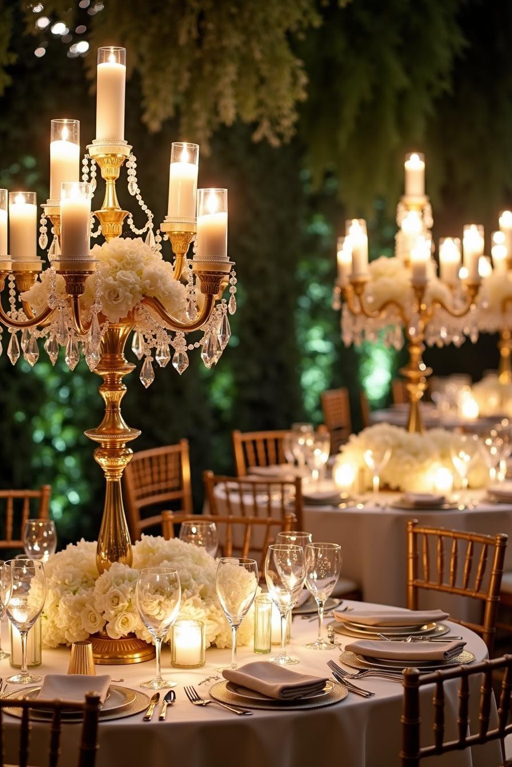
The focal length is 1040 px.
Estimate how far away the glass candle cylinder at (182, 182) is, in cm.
247.5
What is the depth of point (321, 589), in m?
2.40
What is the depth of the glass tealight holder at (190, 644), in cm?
233.6
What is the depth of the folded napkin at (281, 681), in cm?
212.5
